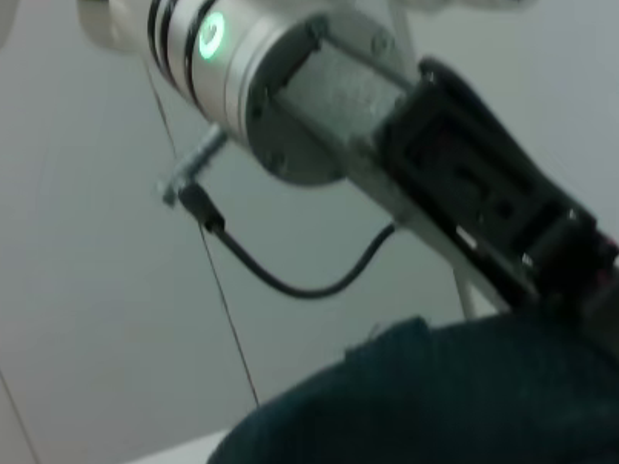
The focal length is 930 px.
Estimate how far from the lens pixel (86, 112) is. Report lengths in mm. It's roughly 1153 mm from the lens.
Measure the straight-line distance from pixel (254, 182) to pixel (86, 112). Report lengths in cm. Roughly 22.1 cm.
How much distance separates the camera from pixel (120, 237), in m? 1.213 m or so.
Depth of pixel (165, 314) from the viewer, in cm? Maybe 125.7 cm.
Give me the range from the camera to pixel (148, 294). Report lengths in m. Roughly 1.244 m.
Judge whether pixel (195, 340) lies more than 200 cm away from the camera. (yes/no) no
